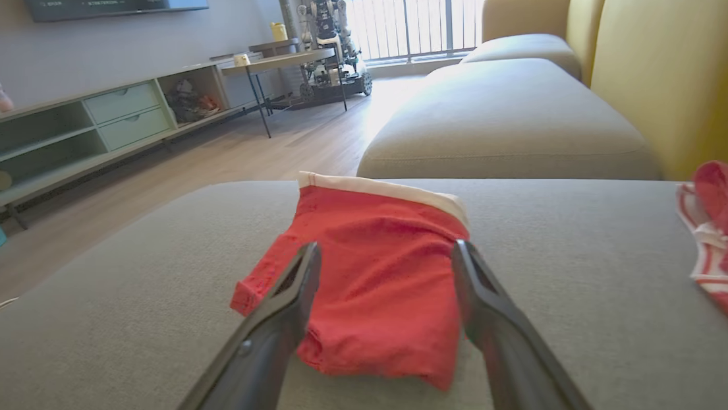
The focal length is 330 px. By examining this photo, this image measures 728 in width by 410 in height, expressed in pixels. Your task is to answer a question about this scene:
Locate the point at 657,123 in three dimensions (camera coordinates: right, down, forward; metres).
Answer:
(0.552, -0.153, 0.576)

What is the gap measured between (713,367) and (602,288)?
7.1 cm

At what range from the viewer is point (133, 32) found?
2.302 meters

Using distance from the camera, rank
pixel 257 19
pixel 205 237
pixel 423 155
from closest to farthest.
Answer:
pixel 205 237 < pixel 423 155 < pixel 257 19

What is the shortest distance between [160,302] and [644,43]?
1010 mm

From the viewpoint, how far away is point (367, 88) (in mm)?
3049

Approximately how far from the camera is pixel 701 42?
0.443 m

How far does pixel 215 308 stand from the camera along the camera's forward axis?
287mm

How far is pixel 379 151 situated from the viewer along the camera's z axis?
2.344ft

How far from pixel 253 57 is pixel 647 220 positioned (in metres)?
3.272

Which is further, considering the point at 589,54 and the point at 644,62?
the point at 589,54

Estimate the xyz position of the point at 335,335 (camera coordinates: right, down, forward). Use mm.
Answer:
(-16, 76, 193)

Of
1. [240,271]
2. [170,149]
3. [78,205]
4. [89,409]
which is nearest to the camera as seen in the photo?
[89,409]

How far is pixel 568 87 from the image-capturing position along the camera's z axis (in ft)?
2.745

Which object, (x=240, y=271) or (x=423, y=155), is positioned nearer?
(x=240, y=271)

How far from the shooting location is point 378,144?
0.732m

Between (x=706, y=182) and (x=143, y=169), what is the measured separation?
100.90 inches

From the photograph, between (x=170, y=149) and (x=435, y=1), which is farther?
(x=435, y=1)

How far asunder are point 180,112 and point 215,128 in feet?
1.404

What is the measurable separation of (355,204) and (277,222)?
14.9 cm

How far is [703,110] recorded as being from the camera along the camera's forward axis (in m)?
0.445

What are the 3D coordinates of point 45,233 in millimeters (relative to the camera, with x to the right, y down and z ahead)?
(-1487, 134, 1554)

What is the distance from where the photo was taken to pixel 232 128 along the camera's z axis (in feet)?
8.910
